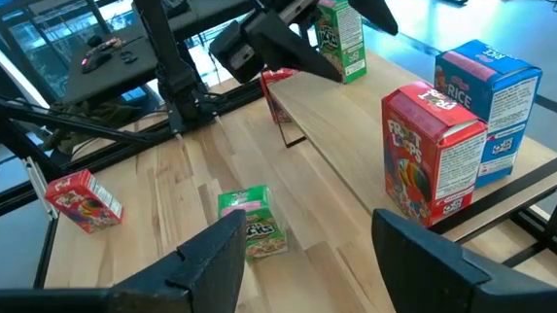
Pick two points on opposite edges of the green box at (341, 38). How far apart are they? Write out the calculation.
Actual size ≈ 7.6 cm
Opposite edges: (317, 41), (363, 37)
Size in pixels = sqrt((363 - 317)^2 + (41 - 37)^2) = 46 px
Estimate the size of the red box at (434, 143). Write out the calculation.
Actual size ≈ 10.9 cm
Opposite edges: (432, 87), (439, 219)
Size in pixels = sqrt((439 - 432)^2 + (219 - 87)^2) = 132 px
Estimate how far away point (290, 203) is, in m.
0.56
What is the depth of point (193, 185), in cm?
66.3
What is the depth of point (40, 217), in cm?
72.0
